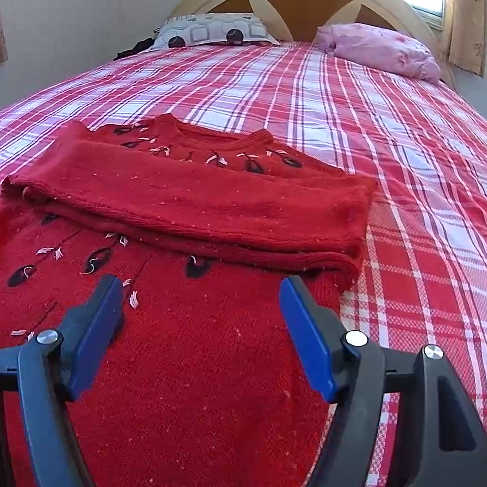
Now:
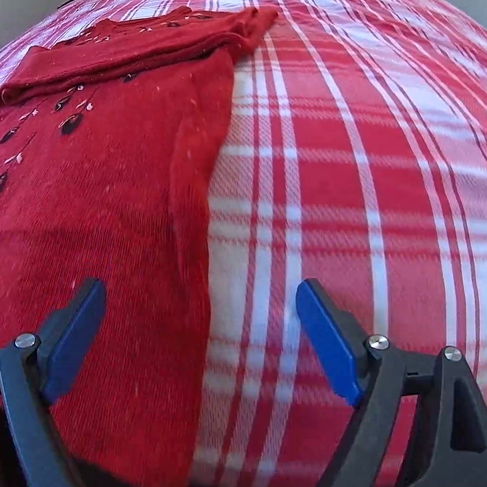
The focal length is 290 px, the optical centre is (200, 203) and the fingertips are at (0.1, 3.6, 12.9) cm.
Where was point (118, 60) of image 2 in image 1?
[182, 230]
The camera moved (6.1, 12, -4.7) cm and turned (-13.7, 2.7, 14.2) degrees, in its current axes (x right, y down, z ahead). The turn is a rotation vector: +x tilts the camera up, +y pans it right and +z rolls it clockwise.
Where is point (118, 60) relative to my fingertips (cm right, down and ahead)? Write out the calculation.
In image 1: (182, 230)
Lens distortion: too large to triangulate
Depth ≈ 26.5 cm
Right of the camera ≈ -8.4 cm
Down from the camera ≈ -14.8 cm
From the fingertips = (right, down, depth) - fingertips = (-8.4, -14.8, 26.5) - (0.1, 3.6, 12.9) = (-8.5, -18.4, 13.6) cm
Would the fingertips close on that exact spot? no
